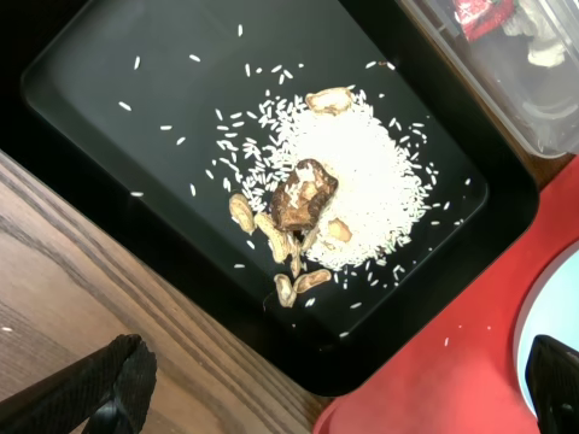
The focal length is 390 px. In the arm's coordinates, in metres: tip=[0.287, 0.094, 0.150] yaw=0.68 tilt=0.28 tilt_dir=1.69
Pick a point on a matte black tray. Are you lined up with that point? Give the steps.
Matte black tray: at (44, 59)
Where the gripper would land: (303, 227)
Error right in the picture ≈ -0.138 m
Error up in the picture ≈ 0.091 m
Picture right, in the arm's axes = (cos(yaw), sin(yaw)) = (cos(0.68), sin(0.68)) = (0.778, 0.629)
Picture up, in the arm's axes = (-sin(yaw), cos(yaw)) = (-0.629, 0.778)
Move = error right · picture right + error up · picture up = -0.138 · (0.778, 0.629) + 0.091 · (-0.629, 0.778) = (-0.165, -0.016) m
Target = tip + move = (0.287, 0.094) + (-0.165, -0.016) = (0.122, 0.078) m
Distance to move = √((-0.165)² + (-0.016)²) = 0.166 m
Lined up (within 0.02 m)? 0.166 ≥ 0.02, so no
